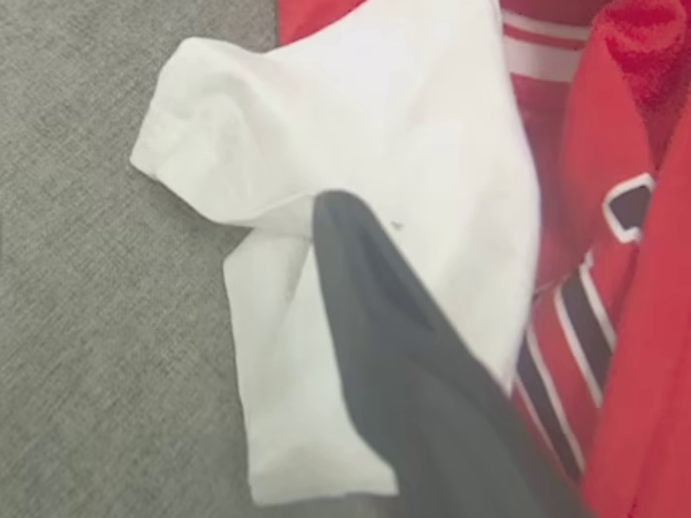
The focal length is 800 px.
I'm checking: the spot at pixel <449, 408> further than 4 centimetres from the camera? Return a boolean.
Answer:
true
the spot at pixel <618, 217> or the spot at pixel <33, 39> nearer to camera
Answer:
the spot at pixel <618, 217>
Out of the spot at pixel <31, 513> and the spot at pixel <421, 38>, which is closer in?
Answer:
the spot at pixel <31, 513>
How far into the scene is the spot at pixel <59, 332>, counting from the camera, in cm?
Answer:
approx. 18.2 centimetres
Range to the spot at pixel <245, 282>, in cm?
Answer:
approx. 19.0 centimetres
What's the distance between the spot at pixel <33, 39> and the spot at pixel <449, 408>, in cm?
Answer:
approx. 18.5 centimetres
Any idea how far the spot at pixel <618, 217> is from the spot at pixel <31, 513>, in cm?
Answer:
approx. 14.1 centimetres
